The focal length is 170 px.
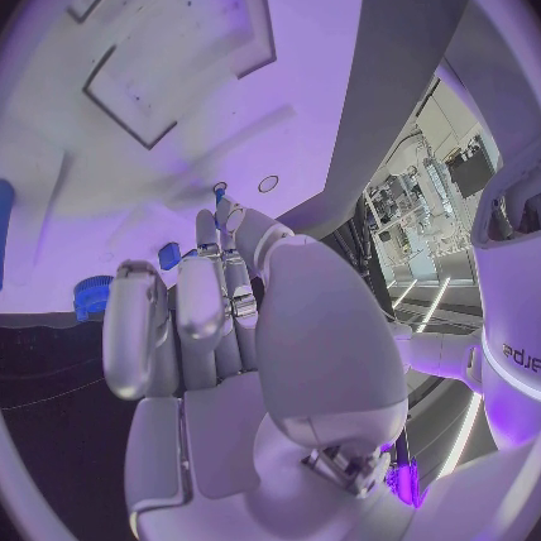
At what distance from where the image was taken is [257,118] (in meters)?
0.093

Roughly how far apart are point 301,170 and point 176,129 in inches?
5.36

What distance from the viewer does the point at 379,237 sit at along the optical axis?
9.590 feet

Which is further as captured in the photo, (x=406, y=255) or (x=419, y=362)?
(x=406, y=255)

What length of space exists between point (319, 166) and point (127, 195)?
0.194m

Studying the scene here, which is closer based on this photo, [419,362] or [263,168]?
[263,168]

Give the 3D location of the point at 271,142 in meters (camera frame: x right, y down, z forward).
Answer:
(0.000, -0.080, 0.118)

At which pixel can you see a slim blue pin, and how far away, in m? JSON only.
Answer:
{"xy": [218, 194], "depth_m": 0.129}

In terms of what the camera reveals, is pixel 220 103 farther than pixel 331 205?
No

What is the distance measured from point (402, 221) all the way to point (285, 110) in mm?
3737

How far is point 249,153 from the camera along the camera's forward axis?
11.8 centimetres

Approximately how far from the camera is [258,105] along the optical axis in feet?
0.280

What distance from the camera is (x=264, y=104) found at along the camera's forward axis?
0.087 m

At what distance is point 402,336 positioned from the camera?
1.185 ft

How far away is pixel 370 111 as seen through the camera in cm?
12.9

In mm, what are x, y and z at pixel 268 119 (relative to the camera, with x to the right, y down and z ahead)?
(-2, -82, 98)

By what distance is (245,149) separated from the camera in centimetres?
11.3
